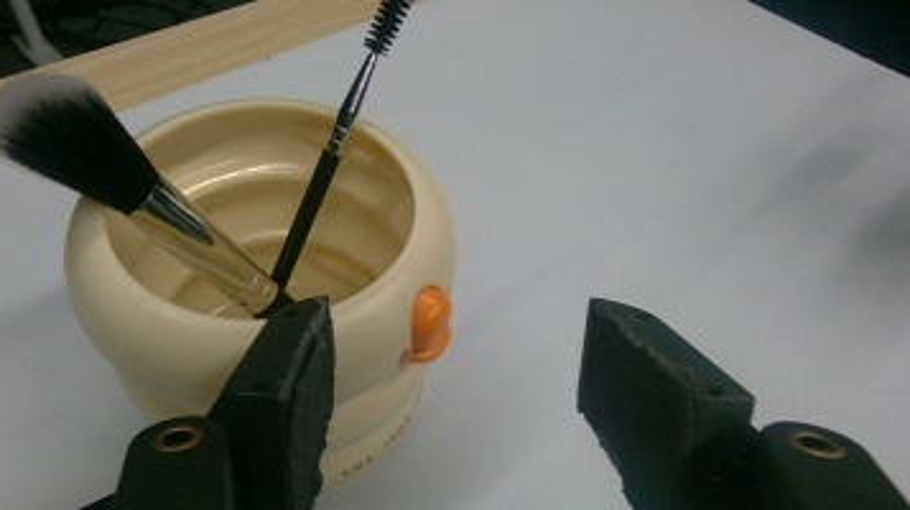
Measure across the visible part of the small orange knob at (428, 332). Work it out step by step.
Real span ≈ 2.1 cm
Edge pixels: (423, 364), (438, 286)
Span in the image = √((438 − 423)² + (364 − 286)²) = 79 px
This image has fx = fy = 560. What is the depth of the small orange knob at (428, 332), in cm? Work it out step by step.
Depth = focal length × real span ÷ span in the image = 560 × 2.1 ÷ 79 = 14.9 cm
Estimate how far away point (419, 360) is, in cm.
14.3
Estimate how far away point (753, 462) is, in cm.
6.8
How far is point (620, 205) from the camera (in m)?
0.312
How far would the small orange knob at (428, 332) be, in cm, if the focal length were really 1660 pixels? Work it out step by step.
Depth = focal length × real span ÷ span in the image = 1660 × 2.1 ÷ 79 = 44.1 cm
